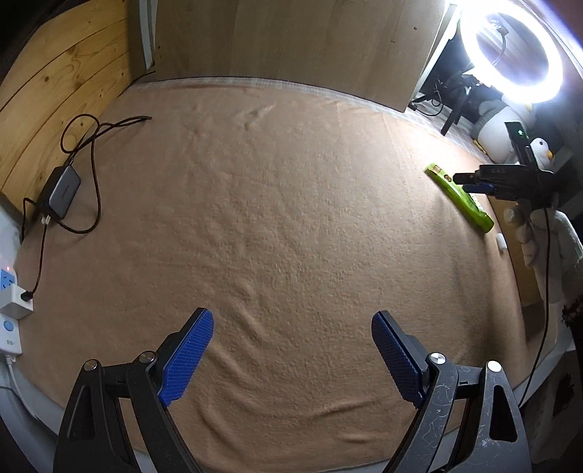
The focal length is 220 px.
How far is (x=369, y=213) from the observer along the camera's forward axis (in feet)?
0.81

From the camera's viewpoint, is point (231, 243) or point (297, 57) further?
point (297, 57)

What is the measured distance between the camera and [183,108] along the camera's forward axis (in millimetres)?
278

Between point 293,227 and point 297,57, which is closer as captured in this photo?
point 293,227

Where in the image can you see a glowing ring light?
(510, 54)

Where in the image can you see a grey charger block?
[60,189]

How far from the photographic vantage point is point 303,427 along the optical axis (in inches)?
5.79

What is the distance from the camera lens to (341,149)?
0.29 m

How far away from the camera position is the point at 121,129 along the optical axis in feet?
0.80

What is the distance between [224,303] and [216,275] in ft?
0.09

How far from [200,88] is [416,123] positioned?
1.476 feet

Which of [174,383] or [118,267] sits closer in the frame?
[174,383]

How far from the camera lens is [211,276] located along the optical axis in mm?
189

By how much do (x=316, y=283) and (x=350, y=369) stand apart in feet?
0.28

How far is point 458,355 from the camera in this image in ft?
0.63

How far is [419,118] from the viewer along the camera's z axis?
1.326 feet

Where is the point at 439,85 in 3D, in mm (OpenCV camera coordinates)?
(369, -407, 359)

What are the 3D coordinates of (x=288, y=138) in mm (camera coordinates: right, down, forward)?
(-6, -146, 277)

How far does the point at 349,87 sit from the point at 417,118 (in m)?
0.18
